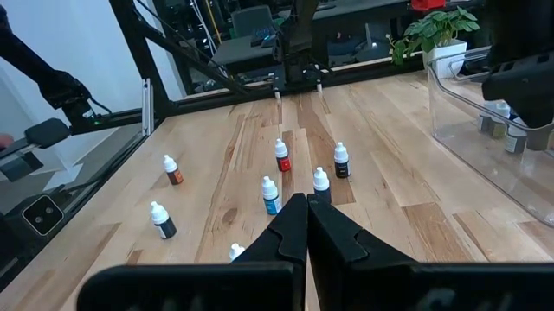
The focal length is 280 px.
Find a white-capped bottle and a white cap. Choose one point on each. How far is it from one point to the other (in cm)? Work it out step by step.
White-capped bottle: at (272, 199), depth ~ 33.0 cm
White cap: at (320, 175), depth ~ 32.0 cm
Difference in the image plane ~ 6.2 cm
Depth difference = 33.0 - 32.0 = 1.0 cm
Straight-line distance = sqrt(difference in the image plane**2 + depth difference**2) = sqrt(6.2**2 + 1.0**2) = 6.3 cm
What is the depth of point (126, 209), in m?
0.412
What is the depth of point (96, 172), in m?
0.533
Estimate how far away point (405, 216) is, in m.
0.296
